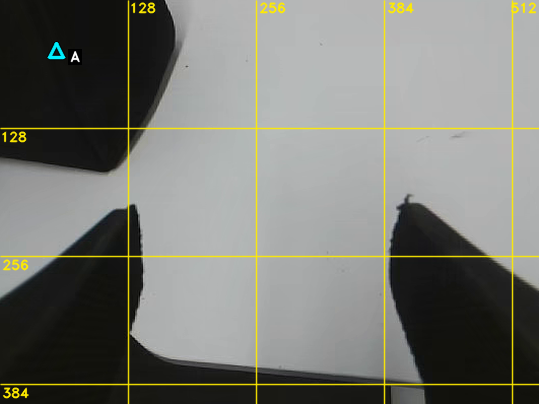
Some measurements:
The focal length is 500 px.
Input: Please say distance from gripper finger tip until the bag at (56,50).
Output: 9.8 inches
